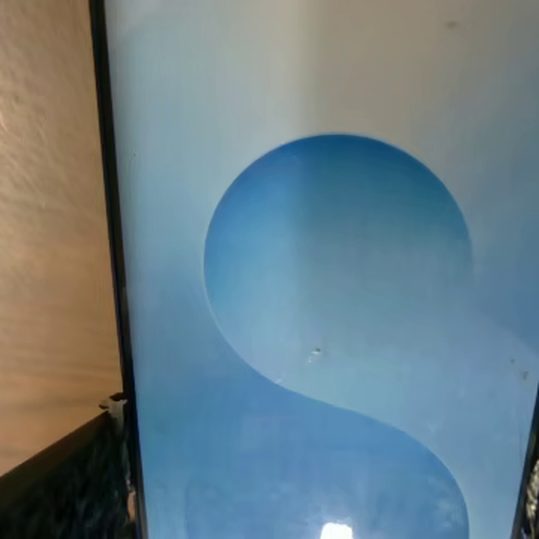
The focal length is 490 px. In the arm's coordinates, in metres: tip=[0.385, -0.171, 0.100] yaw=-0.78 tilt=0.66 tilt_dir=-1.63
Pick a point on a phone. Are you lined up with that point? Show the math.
Phone: pixel (351, 136)
Going straight down, the gripper lands at: (331, 441)
Error right in the image ~ 0.014 m
Error up in the image ~ 0.051 m
Image right, in the arm's axes = (cos(yaw), sin(yaw)) = (cos(-0.78), sin(-0.78)) = (0.711, -0.703)
Image up, in the arm's axes = (-sin(yaw), cos(yaw)) = (0.703, 0.711)
Move = error right * image right + error up * image up = 0.014 * (0.711, -0.703) + 0.051 * (0.703, 0.711) = (0.046, 0.026) m
Goal = tip + move = (0.385, -0.171) + (0.046, 0.026) = (0.431, -0.145) m
Distance to move = sqrt(0.046**2 + 0.026**2) = 0.053 m
Lined up (within 0.02 m)? 0.053 >= 0.02, so no
